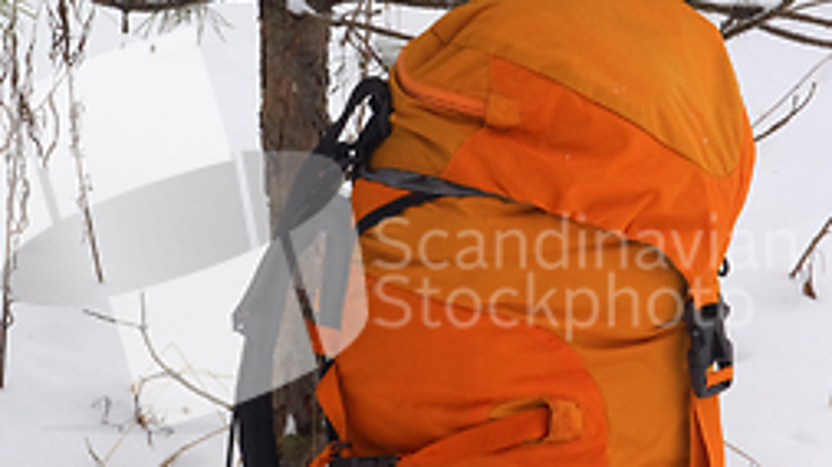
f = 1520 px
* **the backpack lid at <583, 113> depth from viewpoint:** 107 cm
